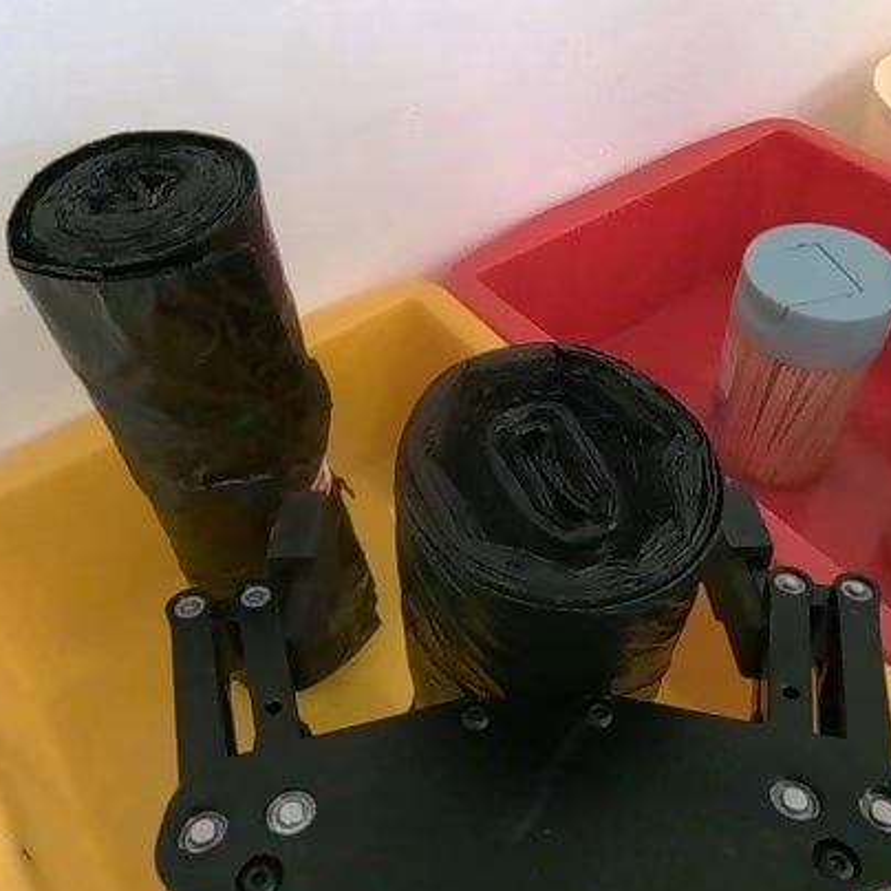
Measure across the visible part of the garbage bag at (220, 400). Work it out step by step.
Real span ≈ 4.4 cm
Edges: (123, 455), (306, 353)
Apparent span = √((306 − 123)² + (455 − 353)²) = 210 px
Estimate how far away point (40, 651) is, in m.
0.272
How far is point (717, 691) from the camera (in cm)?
24.7
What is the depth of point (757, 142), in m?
0.367
